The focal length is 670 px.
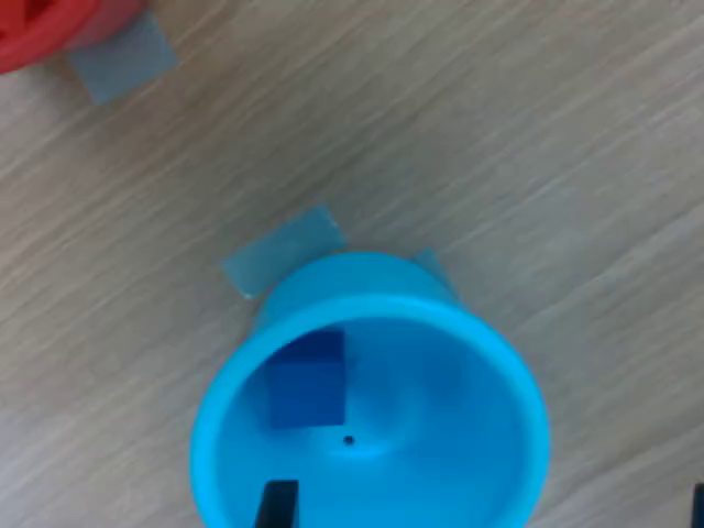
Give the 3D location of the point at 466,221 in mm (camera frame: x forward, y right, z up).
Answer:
(245, 42, 16)

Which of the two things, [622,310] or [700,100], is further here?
[622,310]

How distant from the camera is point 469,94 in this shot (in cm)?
23.1

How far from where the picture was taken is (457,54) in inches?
8.95

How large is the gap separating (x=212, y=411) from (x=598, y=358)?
0.517 feet

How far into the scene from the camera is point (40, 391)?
0.840ft

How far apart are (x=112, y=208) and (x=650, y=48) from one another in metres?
0.193

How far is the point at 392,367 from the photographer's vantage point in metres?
0.255

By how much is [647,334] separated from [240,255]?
159 millimetres

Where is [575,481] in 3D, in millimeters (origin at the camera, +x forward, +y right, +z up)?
(281, 93, -89)

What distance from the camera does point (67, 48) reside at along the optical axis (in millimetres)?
210

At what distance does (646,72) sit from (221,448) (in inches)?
7.33

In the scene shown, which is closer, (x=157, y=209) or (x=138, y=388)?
(x=157, y=209)

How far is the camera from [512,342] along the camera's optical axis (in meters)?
0.261

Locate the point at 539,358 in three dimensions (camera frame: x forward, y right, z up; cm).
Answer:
(26.3, 7.4, -3.6)

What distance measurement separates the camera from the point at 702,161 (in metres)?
0.243

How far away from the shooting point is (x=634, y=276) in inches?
10.03

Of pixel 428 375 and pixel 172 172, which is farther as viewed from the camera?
pixel 428 375

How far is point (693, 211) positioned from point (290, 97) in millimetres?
152

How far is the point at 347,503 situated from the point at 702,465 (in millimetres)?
153

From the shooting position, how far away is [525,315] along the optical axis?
0.257 meters
